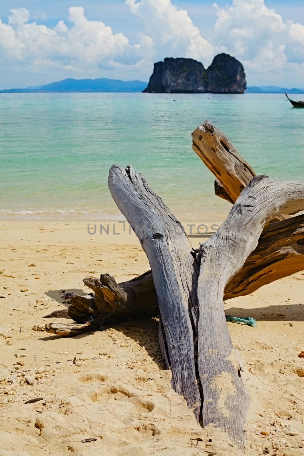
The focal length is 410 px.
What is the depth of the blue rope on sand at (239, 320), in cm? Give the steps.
Endpoints: (225, 316), (255, 322)
Physical span ≈ 27.1 cm
Apparent span = √((255 − 225)² + (322 − 316)²) = 31 px
Distance = focal length × physical span ÷ apparent span = 410 × 27.1 ÷ 31 = 358.4 cm
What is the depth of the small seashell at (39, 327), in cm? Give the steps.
Endpoints: (32, 327), (45, 329)
Physical span ≈ 10.8 cm
Apparent span = √((45 − 32)² + (329 − 327)²) = 13 px
Distance = focal length × physical span ÷ apparent span = 410 × 10.8 ÷ 13 = 340.6 cm
